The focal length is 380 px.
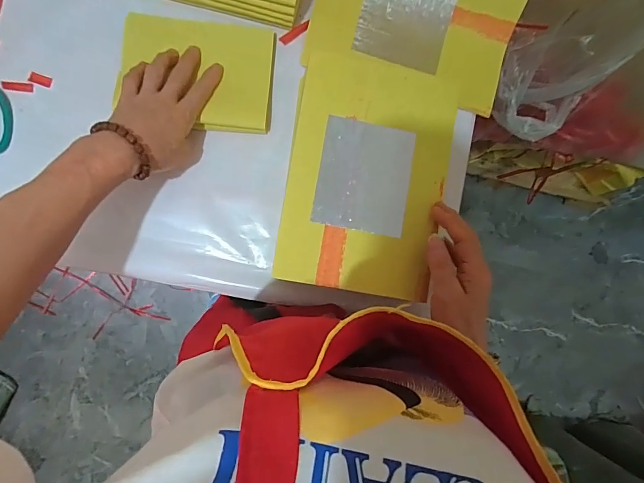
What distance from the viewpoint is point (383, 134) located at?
376mm

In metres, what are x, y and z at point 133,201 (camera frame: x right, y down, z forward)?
(-0.205, -0.043, 0.413)

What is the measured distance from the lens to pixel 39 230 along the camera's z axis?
27.5 centimetres

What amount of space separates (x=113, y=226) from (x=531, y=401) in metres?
1.516

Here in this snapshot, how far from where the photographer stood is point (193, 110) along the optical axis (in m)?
0.381

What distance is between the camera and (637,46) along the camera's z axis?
0.437m

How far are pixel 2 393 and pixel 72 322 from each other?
0.315 metres

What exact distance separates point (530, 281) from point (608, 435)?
53.7cm

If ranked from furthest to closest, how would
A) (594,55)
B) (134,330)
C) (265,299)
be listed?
(134,330)
(594,55)
(265,299)

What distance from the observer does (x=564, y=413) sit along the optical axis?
56.86 inches

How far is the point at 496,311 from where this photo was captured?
4.853 feet

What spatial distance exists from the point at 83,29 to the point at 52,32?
33 millimetres

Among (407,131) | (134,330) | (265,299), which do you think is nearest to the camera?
(407,131)

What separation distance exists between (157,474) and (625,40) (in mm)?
612

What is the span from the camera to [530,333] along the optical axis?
4.584 feet

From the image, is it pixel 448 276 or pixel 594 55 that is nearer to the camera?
pixel 448 276

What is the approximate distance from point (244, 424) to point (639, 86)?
2.567 feet

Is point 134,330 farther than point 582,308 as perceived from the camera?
No

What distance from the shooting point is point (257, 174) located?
433 mm

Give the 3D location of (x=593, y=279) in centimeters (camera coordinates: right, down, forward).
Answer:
(107.3, 15.1, 150.7)

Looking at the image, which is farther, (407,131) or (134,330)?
(134,330)

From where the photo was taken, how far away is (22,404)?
47.76 inches

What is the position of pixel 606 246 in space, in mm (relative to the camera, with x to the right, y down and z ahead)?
(1110, 20, 1486)
